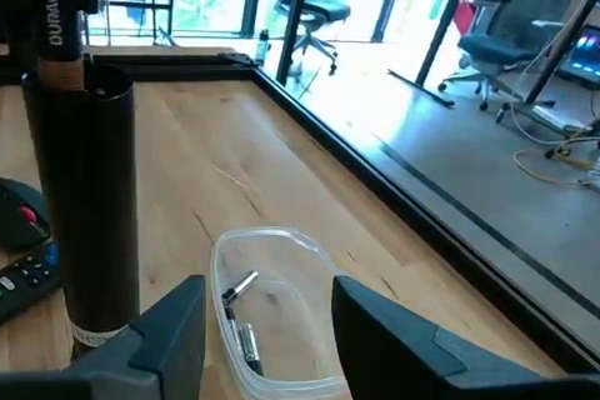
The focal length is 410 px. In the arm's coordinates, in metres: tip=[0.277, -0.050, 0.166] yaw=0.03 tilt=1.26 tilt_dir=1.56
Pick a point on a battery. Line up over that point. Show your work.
Battery: at (64, 35)
Spot straight below the gripper: below the picture
Error right in the picture ~ -0.069 m
Error up in the picture ~ 0.052 m
Picture right, in the arm's axes = (cos(yaw), sin(yaw)) = (cos(0.03), sin(0.03)) = (1.000, 0.030)
Picture up, in the arm's axes = (-sin(yaw), cos(yaw)) = (-0.030, 1.000)
Move = error right * picture right + error up * picture up = -0.069 * (1.000, 0.030) + 0.052 * (-0.030, 1.000) = (-0.071, 0.050) m
New position = tip + move = (0.277, -0.050) + (-0.071, 0.050) = (0.206, 0.000) m
Distance to move = sqrt((-0.071)**2 + 0.050**2) = 0.087 m
Lined up before moving (within 0.02 m)? 0.087 >= 0.02, so no
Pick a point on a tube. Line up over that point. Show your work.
Tube: at (96, 214)
Spot straight below the gripper: below the picture
Error right in the picture ~ -0.063 m
Error up in the picture ~ 0.046 m
Picture right, in the arm's axes = (cos(yaw), sin(yaw)) = (cos(0.03), sin(0.03)) = (1.000, 0.030)
Picture up, in the arm's axes = (-sin(yaw), cos(yaw)) = (-0.030, 1.000)
Move = error right * picture right + error up * picture up = -0.063 * (1.000, 0.030) + 0.046 * (-0.030, 1.000) = (-0.064, 0.044) m
New position = tip + move = (0.277, -0.050) + (-0.064, 0.044) = (0.213, -0.006) m
Distance to move = sqrt((-0.064)**2 + 0.044**2) = 0.078 m
Lined up before moving (within 0.02 m)? 0.078 >= 0.02, so no
